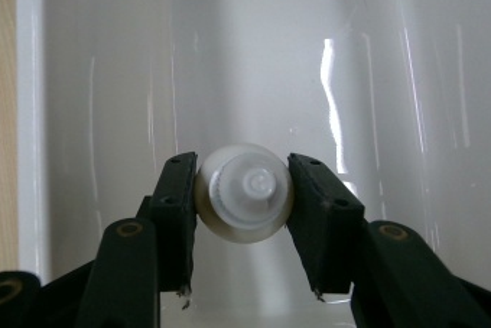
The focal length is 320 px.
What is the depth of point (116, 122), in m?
0.209
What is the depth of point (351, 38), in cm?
19.9
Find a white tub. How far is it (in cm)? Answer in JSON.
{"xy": [350, 72], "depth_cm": 19.8}
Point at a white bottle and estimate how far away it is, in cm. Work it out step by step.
Location: (243, 192)
Edge pixels: (244, 145), (244, 242)
Size in pixels = 242 − 145 = 97 px
Physical size ≈ 2.8 cm
Distance = focal length × physical size ÷ size in pixels = 320 × 2.8 ÷ 97 = 9.2 cm
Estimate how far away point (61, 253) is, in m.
0.205
